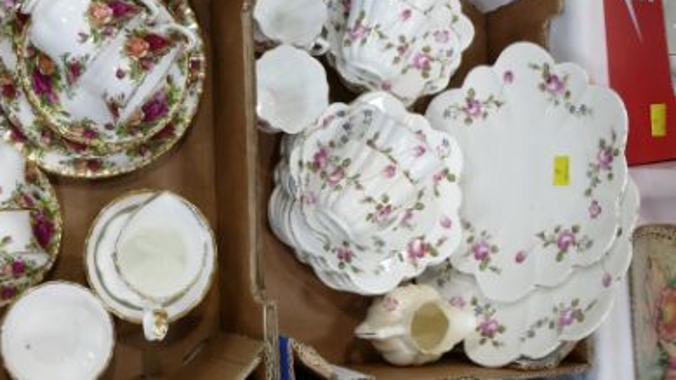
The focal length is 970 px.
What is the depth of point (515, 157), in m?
1.37
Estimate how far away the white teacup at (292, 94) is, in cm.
128.4
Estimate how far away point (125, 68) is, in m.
1.11
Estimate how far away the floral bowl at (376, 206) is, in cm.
124.7
